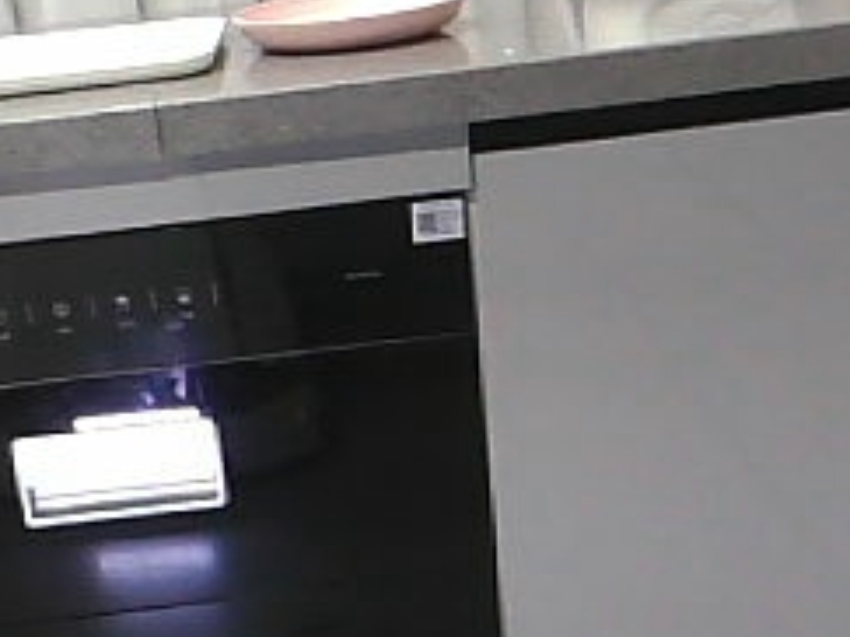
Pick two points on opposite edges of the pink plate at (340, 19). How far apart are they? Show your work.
True size ≈ 17.6 cm
Edge pixels: (244, 30), (459, 6)
Apparent size = √((459 - 244)² + (30 - 6)²) = 216 px
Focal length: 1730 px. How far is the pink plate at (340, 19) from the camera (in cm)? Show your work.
Distance from the camera = focal length × true size / apparent size = 1730 × 17.6 / 216 = 141.0 cm
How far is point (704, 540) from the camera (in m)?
1.430
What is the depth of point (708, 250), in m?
1.325
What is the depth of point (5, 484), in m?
1.385
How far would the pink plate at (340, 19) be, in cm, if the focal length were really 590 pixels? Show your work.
Distance from the camera = focal length × true size / apparent size = 590 × 17.6 / 216 = 48.1 cm
